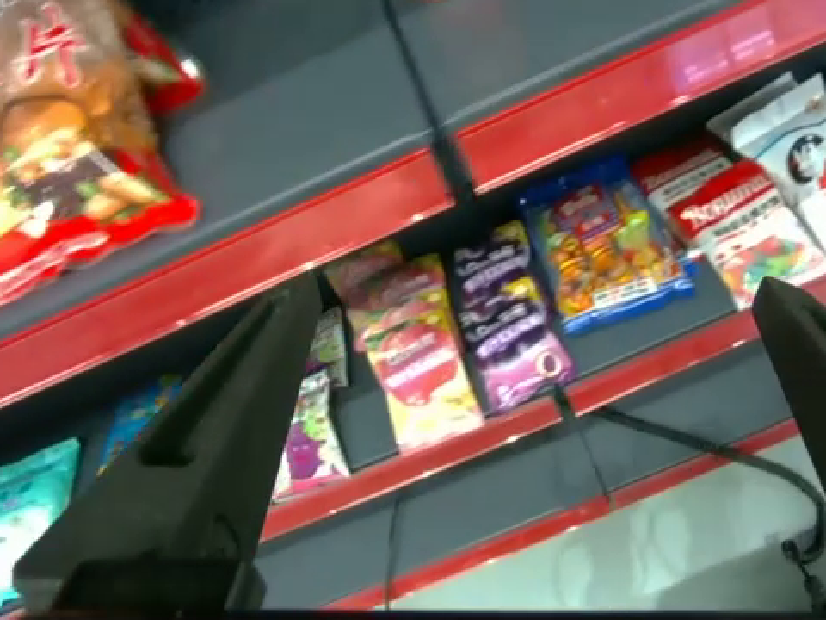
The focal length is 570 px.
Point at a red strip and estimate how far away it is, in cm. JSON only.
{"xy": [393, 197], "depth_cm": 35.5}
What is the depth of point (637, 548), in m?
1.046
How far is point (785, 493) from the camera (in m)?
1.032
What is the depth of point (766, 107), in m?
0.722
